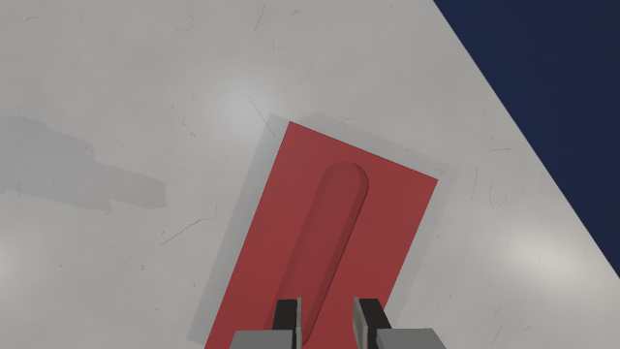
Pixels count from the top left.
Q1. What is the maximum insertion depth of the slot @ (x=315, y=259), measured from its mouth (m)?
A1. 0.004 metres

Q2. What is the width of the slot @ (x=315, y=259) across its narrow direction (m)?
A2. 0.034 metres

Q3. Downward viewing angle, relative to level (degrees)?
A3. 84 deg

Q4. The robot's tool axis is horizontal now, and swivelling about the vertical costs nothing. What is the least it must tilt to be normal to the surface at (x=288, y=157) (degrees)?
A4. 90 deg

